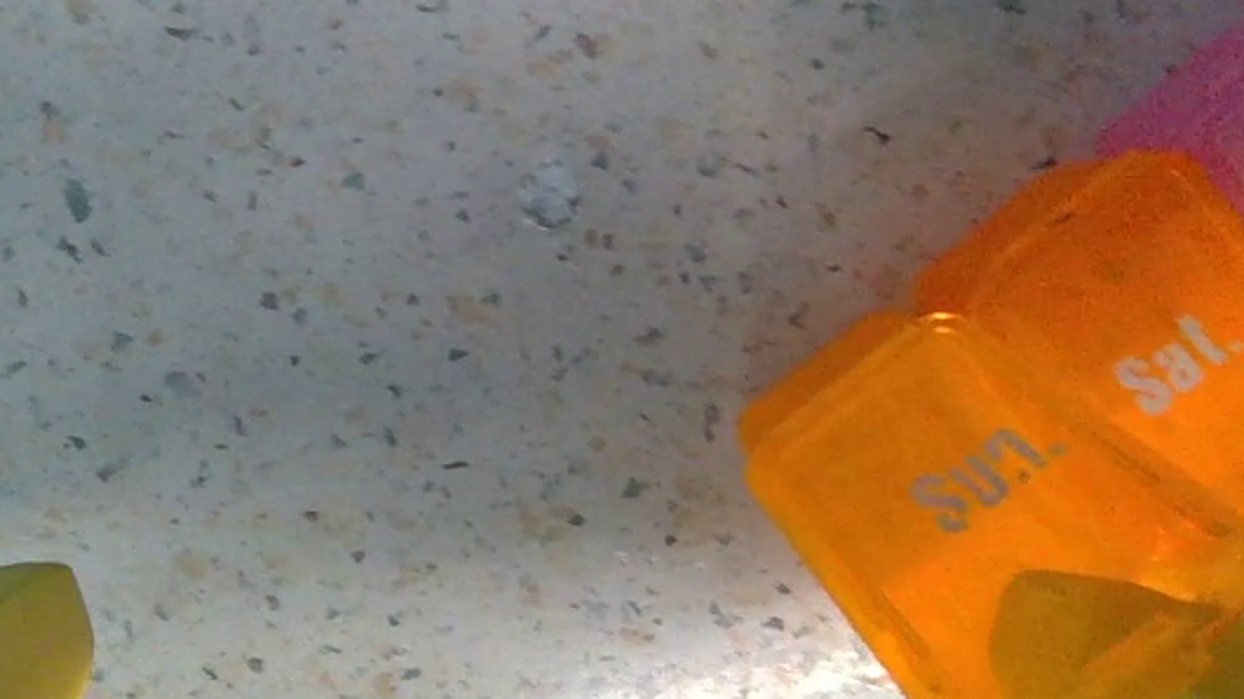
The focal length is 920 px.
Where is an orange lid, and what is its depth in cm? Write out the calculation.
Pixel: (954, 498)
Opposite edges: (859, 630), (1116, 432)
Size in the image = √((1116 - 859)² + (630 - 432)²) = 324 px
Actual size ≈ 3.4 cm
Depth = focal length · actual size / size in the image = 920 · 3.4 / 324 = 9.7 cm
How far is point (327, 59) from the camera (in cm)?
12.0
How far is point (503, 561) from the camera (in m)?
0.125
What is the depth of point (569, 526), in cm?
12.4
